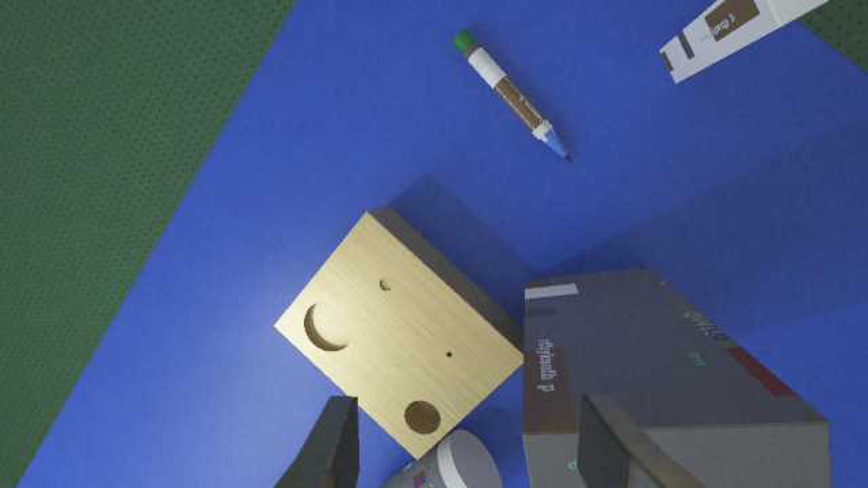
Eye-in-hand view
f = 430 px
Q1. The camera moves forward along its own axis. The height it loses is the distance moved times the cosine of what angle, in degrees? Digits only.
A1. 16

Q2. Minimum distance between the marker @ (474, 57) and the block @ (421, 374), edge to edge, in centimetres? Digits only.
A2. 12.3

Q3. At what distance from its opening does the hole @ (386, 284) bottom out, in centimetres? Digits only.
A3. 0.3

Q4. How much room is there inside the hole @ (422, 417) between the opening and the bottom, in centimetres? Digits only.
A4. 2.2

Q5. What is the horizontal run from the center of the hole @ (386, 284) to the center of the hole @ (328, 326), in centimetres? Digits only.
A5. 6.4

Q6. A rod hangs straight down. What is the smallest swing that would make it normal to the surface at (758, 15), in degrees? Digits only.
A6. 90

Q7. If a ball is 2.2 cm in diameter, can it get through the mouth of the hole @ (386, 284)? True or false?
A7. false

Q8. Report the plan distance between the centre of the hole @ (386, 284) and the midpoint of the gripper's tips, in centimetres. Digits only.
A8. 9.2

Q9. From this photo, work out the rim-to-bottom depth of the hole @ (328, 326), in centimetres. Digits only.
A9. 0.8

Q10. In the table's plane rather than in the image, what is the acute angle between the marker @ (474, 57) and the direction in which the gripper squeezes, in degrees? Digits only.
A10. 47

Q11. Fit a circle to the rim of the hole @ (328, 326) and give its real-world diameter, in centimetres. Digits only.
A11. 4.4

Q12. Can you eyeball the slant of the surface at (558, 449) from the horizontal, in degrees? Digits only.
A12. 0

